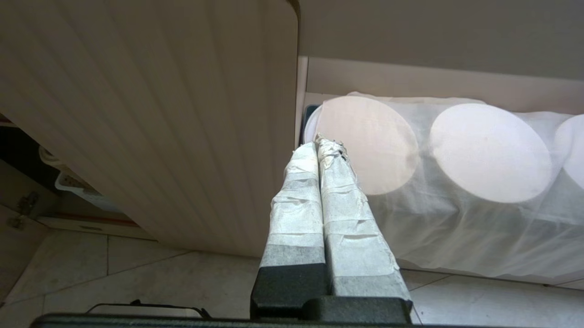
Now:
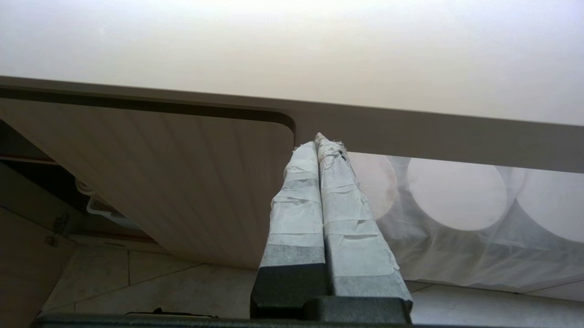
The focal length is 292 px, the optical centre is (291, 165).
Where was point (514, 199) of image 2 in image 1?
[561, 168]
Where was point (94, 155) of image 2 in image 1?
[19, 76]
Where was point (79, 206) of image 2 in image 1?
[52, 186]
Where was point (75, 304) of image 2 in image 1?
[44, 296]
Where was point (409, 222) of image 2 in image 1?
[434, 194]
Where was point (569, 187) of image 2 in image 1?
out of view
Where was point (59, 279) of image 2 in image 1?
[27, 268]
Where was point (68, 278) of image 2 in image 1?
[39, 266]
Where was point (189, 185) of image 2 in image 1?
[156, 126]
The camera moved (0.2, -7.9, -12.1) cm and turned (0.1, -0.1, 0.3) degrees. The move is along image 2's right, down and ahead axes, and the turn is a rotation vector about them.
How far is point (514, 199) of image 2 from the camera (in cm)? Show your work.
In image 1: (561, 168)
Lens distortion: too large to triangulate
Estimated depth ~ 68.6 cm
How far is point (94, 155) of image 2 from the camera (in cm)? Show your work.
In image 1: (19, 76)
Lens distortion: small
Corrected for the turn = (19, 76) rotated by (-0.1, 0.1, -0.3) degrees = (20, 78)
Shift in y = 78 - 155 = -77 px
Pixels from centre = 78 - 165 = -87 px
Depth = (focal length * move down - pixels from centre * move ahead) / shift = (292 * (-7.9) - (-87) * (-12.1)) / (-77) = (-2306.8 - 1052.7) / (-77) = -3359.5 / (-77) = 43.6 cm
